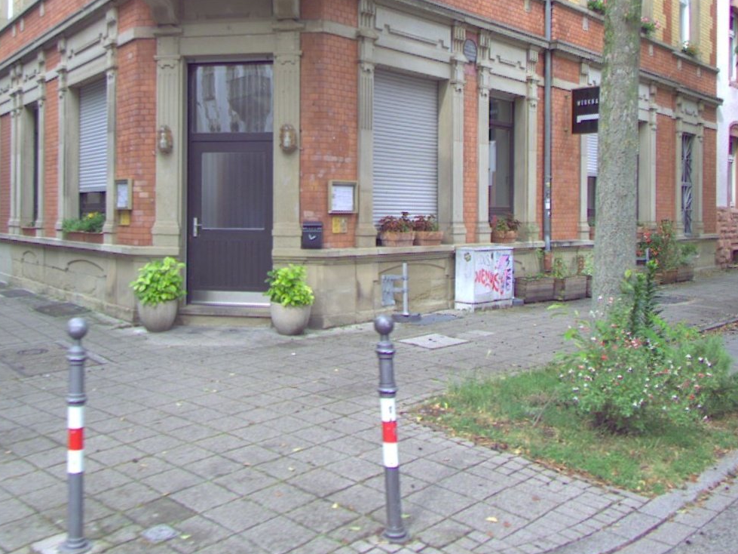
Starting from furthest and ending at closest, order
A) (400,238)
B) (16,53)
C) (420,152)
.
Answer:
(16,53), (420,152), (400,238)

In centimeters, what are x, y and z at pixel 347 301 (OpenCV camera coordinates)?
(-31, 30, 978)

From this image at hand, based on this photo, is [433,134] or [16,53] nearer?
[433,134]

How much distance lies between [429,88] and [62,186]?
5995 millimetres

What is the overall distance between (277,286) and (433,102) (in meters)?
4.14

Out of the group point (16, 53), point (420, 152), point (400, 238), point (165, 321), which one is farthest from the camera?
point (16, 53)

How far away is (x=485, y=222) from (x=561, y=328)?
2686mm

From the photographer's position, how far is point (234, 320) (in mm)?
9475

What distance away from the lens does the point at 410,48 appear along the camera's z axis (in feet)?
34.5

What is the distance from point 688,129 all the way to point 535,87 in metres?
7.76

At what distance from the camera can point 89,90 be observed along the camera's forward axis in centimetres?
1118

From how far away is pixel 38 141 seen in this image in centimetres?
1243

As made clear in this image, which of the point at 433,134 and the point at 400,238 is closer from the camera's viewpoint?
the point at 400,238

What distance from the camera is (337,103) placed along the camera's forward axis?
9.39m

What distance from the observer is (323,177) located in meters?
9.33

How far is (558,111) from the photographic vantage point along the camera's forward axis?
13667 mm

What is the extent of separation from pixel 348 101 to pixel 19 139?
7.48 metres

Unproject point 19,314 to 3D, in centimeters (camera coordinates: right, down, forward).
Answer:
(-507, 55, 1036)

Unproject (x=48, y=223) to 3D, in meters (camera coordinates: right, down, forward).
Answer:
(-5.49, -0.84, 12.22)

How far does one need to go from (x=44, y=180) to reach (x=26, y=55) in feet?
8.34

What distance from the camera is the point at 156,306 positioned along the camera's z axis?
8888 mm

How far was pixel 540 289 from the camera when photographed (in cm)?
1280
